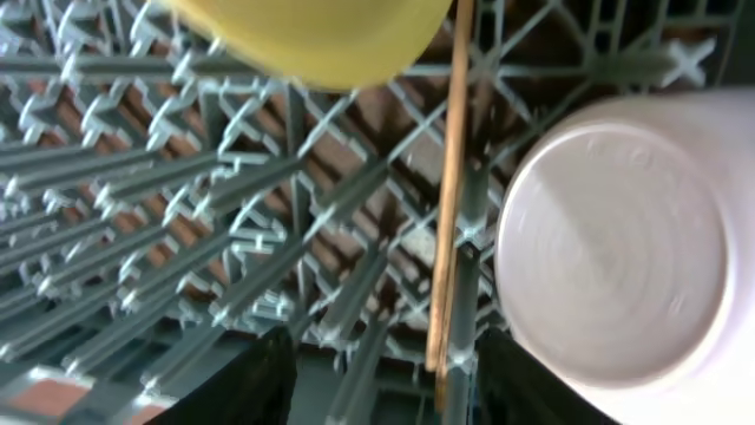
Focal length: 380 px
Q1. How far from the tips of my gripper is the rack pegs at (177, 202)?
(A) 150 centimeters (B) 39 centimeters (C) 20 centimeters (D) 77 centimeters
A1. (C) 20 centimeters

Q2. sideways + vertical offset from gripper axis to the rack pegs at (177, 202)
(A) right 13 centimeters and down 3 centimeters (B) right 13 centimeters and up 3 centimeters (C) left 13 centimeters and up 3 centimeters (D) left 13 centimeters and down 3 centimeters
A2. (D) left 13 centimeters and down 3 centimeters

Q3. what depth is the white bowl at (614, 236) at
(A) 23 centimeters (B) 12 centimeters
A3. (B) 12 centimeters

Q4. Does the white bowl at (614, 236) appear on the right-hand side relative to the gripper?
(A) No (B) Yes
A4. (B) Yes

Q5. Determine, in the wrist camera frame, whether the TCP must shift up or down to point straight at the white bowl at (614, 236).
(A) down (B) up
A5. (B) up

